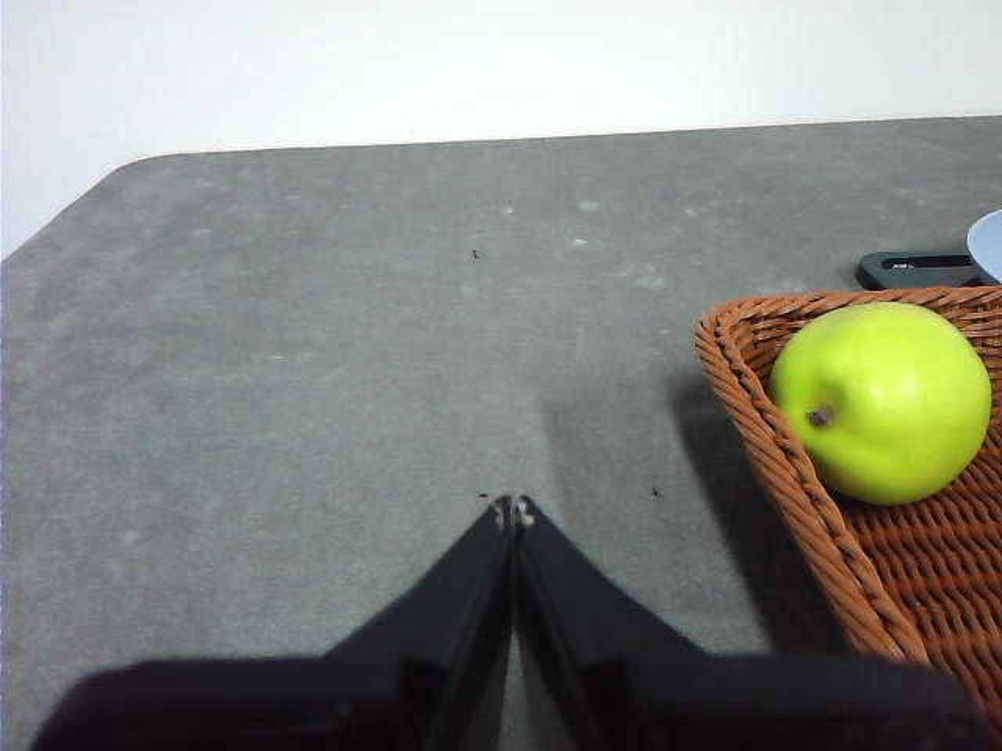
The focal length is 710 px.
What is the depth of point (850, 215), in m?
0.551
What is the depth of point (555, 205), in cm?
58.3
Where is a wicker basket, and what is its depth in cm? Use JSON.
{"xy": [910, 574], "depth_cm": 24.7}
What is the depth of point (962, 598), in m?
0.238
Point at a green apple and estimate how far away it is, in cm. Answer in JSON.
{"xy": [882, 387], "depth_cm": 23.4}
